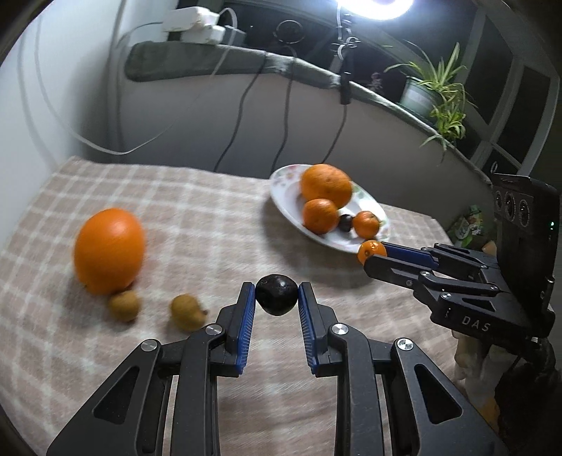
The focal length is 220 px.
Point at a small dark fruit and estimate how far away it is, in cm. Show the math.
Pixel: (276, 294)
Edges: (261, 278), (292, 308)
Span in the image = sqrt((292 - 261)**2 + (308 - 278)**2) = 43 px
Physical span ~ 2.4 cm
Depth = focal length * physical span / span in the image = 220 * 2.4 / 43 = 12.3 cm
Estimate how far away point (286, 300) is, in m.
0.11
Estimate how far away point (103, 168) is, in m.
0.24
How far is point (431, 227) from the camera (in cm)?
40.7
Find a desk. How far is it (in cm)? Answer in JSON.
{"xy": [211, 218], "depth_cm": 23.9}
